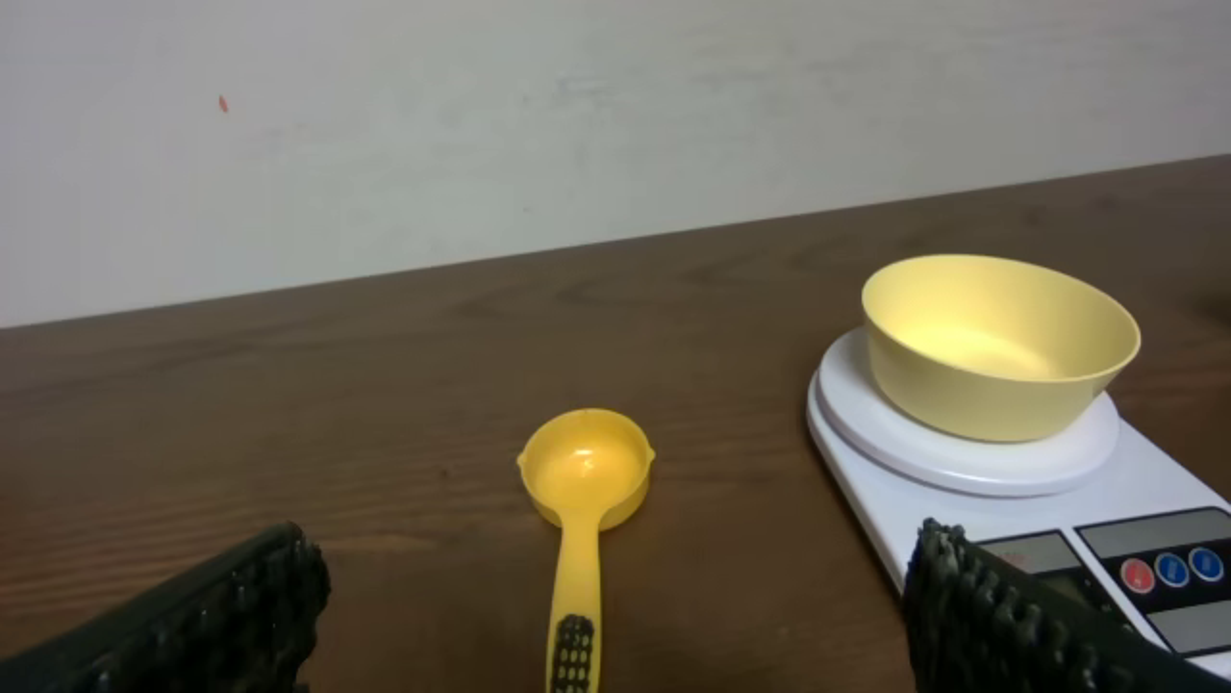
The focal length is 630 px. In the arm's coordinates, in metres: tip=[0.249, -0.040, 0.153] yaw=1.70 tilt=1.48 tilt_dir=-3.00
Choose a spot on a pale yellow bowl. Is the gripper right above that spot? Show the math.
Pale yellow bowl: pixel (997, 345)
Spot straight below the gripper: below the picture
Error right in the picture ~ 0.197 m
Error up in the picture ~ 0.227 m
Picture right, in the arm's axes = (cos(yaw), sin(yaw)) = (cos(1.70), sin(1.70)) = (-0.129, 0.992)
Picture up, in the arm's axes = (-sin(yaw), cos(yaw)) = (-0.992, -0.129)
Move = error right * picture right + error up * picture up = 0.197 * (-0.129, 0.992) + 0.227 * (-0.992, -0.129) = (-0.251, 0.166) m
Target = tip + move = (0.249, -0.040) + (-0.251, 0.166) = (-0.002, 0.126) m
Length of the move = sqrt((-0.251)**2 + 0.166**2) = 0.301 m
Lined up (within 0.02 m)? 0.301 >= 0.02, so no
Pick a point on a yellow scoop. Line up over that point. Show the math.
Yellow scoop: pixel (577, 511)
Spot straight below the gripper: below the picture
Error right in the picture ~ -0.031 m
Error up in the picture ~ 0.149 m
Picture right, in the arm's axes = (cos(yaw), sin(yaw)) = (cos(1.70), sin(1.70)) = (-0.129, 0.992)
Picture up, in the arm's axes = (-sin(yaw), cos(yaw)) = (-0.992, -0.129)
Move = error right * picture right + error up * picture up = -0.031 * (-0.129, 0.992) + 0.149 * (-0.992, -0.129) = (-0.144, -0.050) m
Target = tip + move = (0.249, -0.040) + (-0.144, -0.050) = (0.105, -0.090) m
Length of the move = sqrt((-0.144)**2 + (-0.050)**2) = 0.152 m
Lined up before moving (within 0.02 m)? 0.152 >= 0.02, so no
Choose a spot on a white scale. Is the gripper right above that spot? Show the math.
White scale: pixel (1155, 501)
Spot straight below the gripper: below the picture
Error right in the picture ~ 0.223 m
Error up in the picture ~ 0.131 m
Picture right, in the arm's axes = (cos(yaw), sin(yaw)) = (cos(1.70), sin(1.70)) = (-0.129, 0.992)
Picture up, in the arm's axes = (-sin(yaw), cos(yaw)) = (-0.992, -0.129)
Move = error right * picture right + error up * picture up = 0.223 * (-0.129, 0.992) + 0.131 * (-0.992, -0.129) = (-0.159, 0.204) m
Target = tip + move = (0.249, -0.040) + (-0.159, 0.204) = (0.090, 0.164) m
Length of the move = sqrt((-0.159)**2 + 0.204**2) = 0.259 m
Lined up (within 0.02 m)? 0.259 >= 0.02, so no
